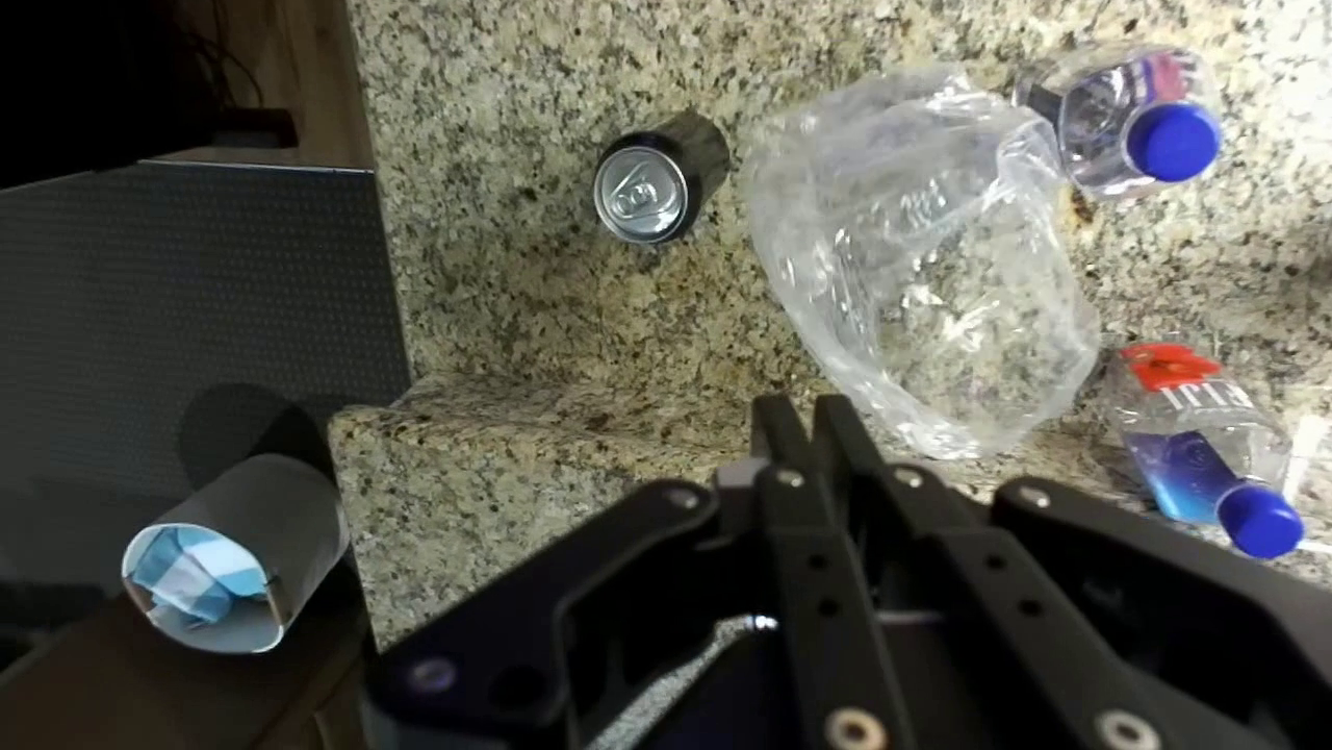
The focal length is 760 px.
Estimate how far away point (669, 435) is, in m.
0.56
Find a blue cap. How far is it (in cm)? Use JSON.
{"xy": [1172, 142], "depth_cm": 30.7}
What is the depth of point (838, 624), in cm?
8.6
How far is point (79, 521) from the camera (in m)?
2.06
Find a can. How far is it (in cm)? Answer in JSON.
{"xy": [663, 165], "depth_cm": 41.8}
